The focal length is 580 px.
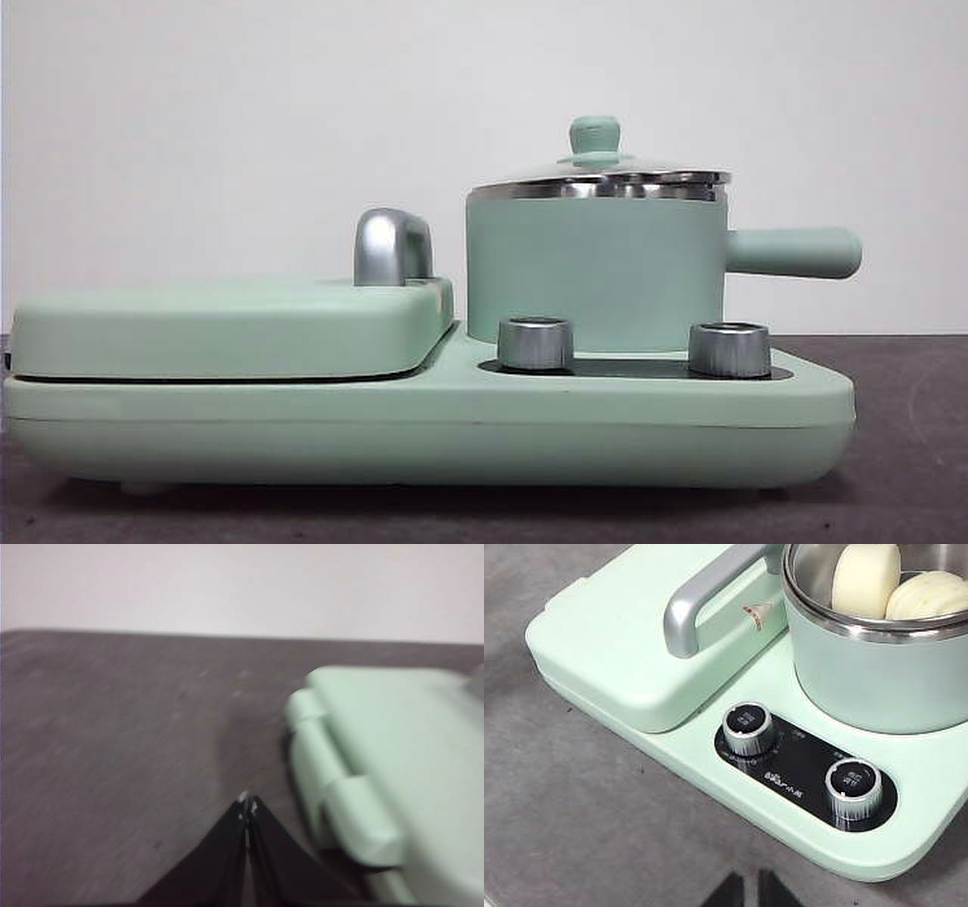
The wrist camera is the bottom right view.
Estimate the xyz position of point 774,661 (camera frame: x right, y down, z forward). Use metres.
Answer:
(0.037, -0.050, 0.448)

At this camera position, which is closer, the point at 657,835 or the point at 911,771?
the point at 911,771

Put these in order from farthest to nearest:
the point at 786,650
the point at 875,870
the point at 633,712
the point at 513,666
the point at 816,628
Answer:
the point at 513,666 > the point at 786,650 > the point at 633,712 > the point at 816,628 > the point at 875,870

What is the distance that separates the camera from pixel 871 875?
0.331 meters

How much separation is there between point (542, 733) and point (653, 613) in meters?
0.156

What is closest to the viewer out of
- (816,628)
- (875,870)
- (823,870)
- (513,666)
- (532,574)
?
(875,870)

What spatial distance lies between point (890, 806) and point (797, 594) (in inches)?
5.48

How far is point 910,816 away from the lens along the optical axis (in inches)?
13.33

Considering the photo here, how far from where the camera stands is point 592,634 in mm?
456

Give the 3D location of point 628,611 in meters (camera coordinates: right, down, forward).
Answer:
(-0.076, -0.089, 0.464)

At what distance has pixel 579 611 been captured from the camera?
47.7 centimetres

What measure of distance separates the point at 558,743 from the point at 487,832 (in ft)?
0.309

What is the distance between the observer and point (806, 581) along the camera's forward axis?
381 mm

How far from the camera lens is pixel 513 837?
452 mm

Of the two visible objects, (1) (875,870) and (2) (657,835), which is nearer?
(1) (875,870)

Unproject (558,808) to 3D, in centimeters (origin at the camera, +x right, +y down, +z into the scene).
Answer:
(-13.2, 6.6, 46.4)

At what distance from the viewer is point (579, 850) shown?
432 millimetres

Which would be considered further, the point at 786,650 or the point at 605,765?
the point at 605,765

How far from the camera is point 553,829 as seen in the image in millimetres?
451

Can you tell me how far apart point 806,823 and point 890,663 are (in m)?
0.106

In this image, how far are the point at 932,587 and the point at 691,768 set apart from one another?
193mm

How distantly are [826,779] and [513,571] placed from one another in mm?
519

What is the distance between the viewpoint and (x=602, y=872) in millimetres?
417
